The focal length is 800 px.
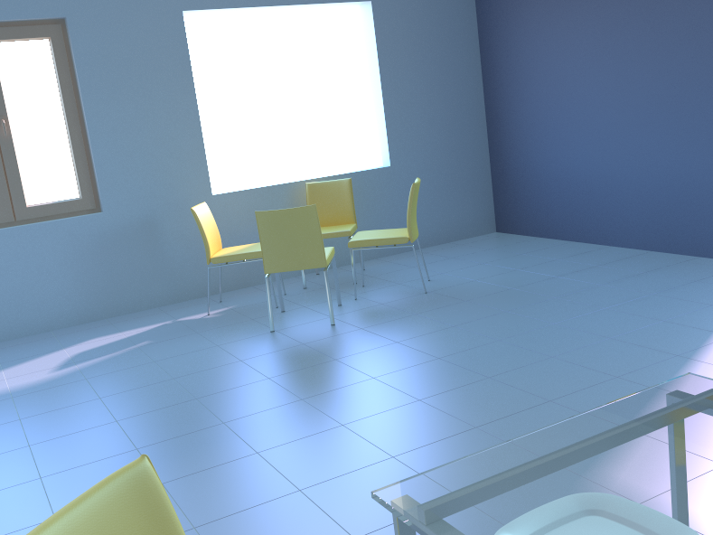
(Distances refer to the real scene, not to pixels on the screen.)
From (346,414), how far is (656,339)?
1486 mm

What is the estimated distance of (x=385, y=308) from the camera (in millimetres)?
4803

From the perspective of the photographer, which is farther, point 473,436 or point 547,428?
point 473,436

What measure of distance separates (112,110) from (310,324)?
6.73 ft

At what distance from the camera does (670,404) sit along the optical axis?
4.71 ft

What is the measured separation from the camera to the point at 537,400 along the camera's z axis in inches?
121

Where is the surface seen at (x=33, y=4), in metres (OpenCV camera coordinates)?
(-2.02, -1.65, 5.08)

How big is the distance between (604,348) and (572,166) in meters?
2.66

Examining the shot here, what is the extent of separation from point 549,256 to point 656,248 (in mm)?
723

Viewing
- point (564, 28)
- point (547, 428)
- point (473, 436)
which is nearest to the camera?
point (547, 428)

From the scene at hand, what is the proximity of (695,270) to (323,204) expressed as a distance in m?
2.60

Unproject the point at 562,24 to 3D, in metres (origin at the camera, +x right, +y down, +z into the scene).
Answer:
(1.49, -1.75, 5.75)

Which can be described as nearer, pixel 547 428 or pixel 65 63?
pixel 547 428

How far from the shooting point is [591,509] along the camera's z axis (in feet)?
3.60

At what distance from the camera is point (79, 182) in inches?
212

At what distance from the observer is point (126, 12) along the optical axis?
210 inches

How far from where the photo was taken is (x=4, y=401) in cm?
395

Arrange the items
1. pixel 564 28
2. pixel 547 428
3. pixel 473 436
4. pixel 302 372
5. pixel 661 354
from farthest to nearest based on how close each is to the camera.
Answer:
pixel 564 28 > pixel 302 372 > pixel 661 354 > pixel 473 436 > pixel 547 428

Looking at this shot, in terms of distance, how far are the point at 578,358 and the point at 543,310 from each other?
845 millimetres

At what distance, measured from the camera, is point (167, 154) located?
219 inches

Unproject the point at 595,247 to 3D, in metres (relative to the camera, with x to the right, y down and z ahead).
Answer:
(1.74, -0.15, 5.79)

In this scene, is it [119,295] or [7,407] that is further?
[119,295]

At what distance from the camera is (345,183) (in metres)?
5.89
